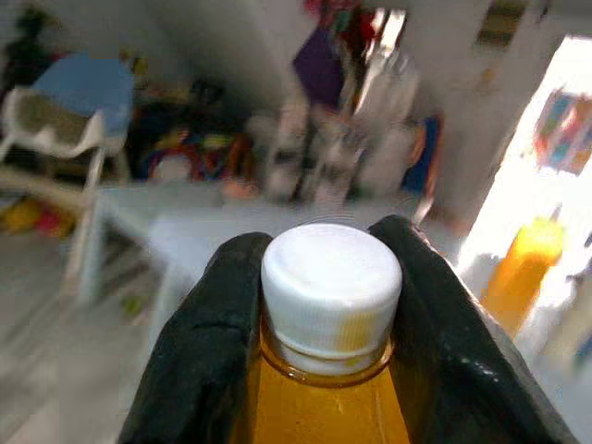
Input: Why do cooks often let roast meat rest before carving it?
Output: Resting helps the meat hold on to its juices when it is cut.
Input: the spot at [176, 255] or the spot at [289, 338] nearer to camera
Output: spot at [289, 338]
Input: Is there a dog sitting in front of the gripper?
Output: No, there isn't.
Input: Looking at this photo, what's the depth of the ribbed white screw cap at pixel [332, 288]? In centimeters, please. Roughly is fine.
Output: 6
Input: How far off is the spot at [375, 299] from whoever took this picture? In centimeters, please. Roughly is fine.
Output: 6
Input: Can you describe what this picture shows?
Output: A dark gripper is around an amber-coloured bottle with a white cap, with a blurry, cluttered room and pale tables behind it.
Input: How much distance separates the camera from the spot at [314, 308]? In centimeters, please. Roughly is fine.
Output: 6
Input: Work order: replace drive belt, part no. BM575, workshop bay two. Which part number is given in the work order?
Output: BM575
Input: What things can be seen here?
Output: A white-capped bottle, dark gripper fingers, pale tables, a light-coloured chair, an orange bottle-like object and blurry clutter.
